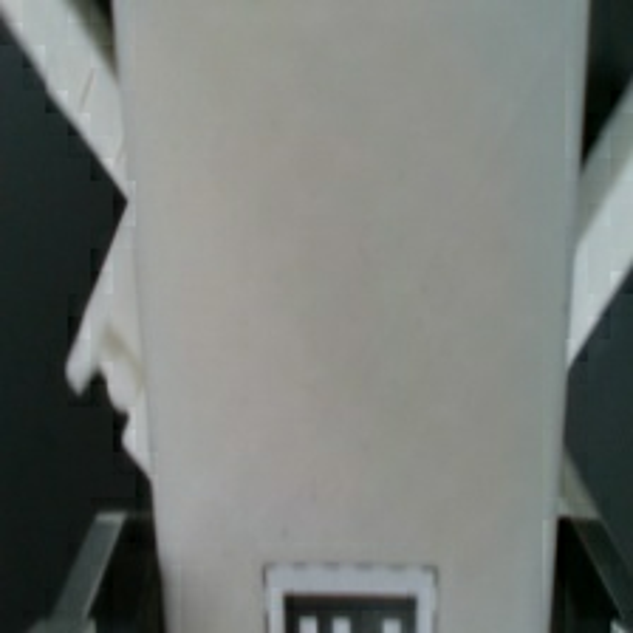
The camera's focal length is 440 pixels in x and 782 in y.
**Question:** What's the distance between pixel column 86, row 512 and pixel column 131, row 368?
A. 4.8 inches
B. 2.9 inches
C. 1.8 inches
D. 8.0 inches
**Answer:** D

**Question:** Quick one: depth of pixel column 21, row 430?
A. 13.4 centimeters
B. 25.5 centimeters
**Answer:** B

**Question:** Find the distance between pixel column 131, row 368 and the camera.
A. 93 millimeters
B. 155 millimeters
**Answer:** A

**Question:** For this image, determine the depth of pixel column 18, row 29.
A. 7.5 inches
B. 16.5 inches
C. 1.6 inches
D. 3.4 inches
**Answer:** A

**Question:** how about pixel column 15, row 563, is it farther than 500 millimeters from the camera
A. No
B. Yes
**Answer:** A

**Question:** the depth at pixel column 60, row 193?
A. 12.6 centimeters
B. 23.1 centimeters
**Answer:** B

